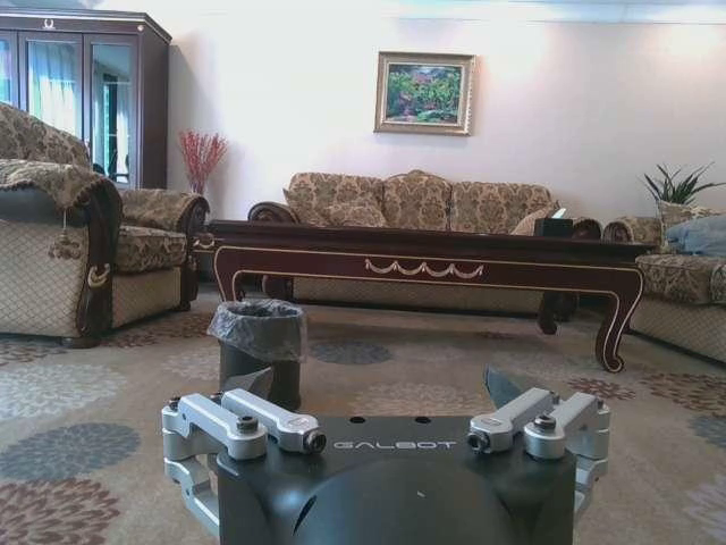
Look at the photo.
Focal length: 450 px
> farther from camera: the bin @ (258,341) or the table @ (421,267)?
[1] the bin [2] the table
2
